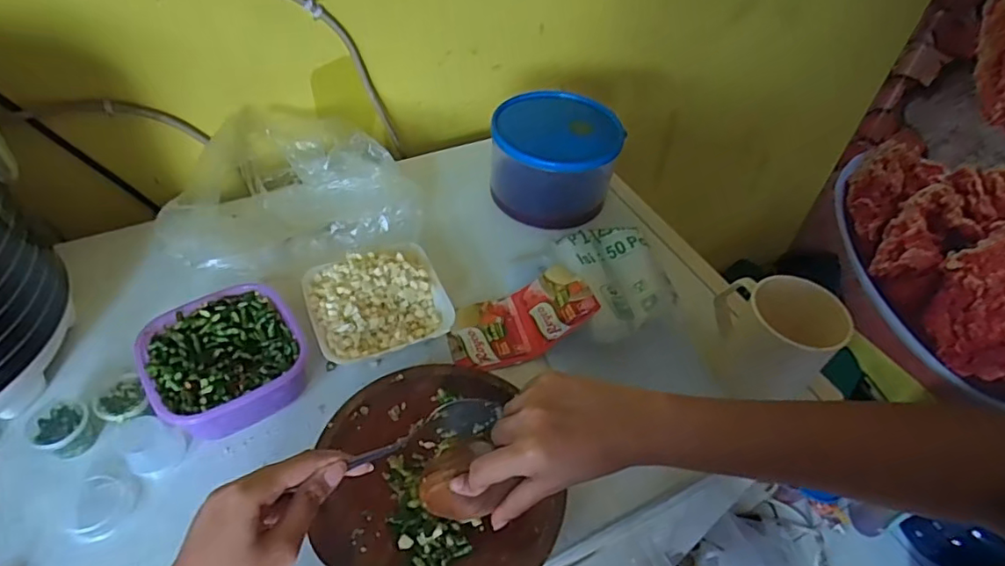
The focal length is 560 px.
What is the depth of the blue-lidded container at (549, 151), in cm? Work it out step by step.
Edge pixels: (558, 91), (558, 229)
Real size ~ 16.3 cm
Size in pixels = 229 - 91 = 138 px
Distance = focal length * real size / size in pixels = 560 * 16.3 / 138 = 66.1 cm
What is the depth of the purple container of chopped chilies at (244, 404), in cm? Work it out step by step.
Edge pixels: (146, 398), (303, 331)
Real size ~ 14.6 cm
Size in pixels = sqrt((303 - 146)**2 + (398 - 331)**2) = 171 px
Distance = focal length * real size / size in pixels = 560 * 14.6 / 171 = 47.8 cm
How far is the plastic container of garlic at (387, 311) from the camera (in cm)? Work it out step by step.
Edge pixels: (310, 322), (439, 280)
Real size ~ 12.9 cm
Size in pixels = sqrt((439 - 310)**2 + (322 - 280)**2) = 136 px
Distance = focal length * real size / size in pixels = 560 * 12.9 / 136 = 53.1 cm
